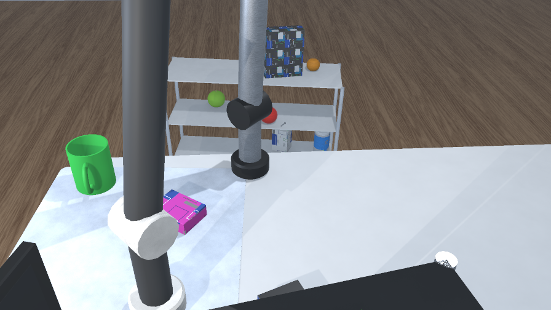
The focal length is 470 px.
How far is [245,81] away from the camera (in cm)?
90.6

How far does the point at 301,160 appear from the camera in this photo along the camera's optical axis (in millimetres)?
1094

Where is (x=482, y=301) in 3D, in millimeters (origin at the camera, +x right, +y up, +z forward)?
(342, -243, 782)

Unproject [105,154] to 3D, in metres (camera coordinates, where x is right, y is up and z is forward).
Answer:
(-0.341, 0.002, 0.950)

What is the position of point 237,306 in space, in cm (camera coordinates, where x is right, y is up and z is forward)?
(-3.2, -12.7, 39.8)

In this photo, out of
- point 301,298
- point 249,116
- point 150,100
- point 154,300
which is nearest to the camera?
point 301,298

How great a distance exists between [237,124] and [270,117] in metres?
1.152

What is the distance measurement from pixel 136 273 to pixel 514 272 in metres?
0.641

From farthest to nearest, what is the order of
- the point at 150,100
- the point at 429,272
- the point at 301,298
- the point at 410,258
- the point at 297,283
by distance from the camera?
the point at 410,258
the point at 297,283
the point at 150,100
the point at 429,272
the point at 301,298

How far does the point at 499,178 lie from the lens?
1055mm

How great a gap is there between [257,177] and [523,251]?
21.13 inches

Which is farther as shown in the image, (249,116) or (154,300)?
(249,116)

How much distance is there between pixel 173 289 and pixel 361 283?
0.413 m

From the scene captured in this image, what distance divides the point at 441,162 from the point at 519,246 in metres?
0.274

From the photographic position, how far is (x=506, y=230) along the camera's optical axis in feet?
3.015

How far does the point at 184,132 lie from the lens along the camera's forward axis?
9.464 feet

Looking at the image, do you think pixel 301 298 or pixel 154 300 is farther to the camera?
pixel 154 300

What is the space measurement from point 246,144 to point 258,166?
2.21 inches

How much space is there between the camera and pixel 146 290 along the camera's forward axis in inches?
27.41

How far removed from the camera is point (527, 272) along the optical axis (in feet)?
2.742

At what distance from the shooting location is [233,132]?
2.896 meters

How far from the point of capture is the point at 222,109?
2.248 m

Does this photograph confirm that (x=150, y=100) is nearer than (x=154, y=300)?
Yes
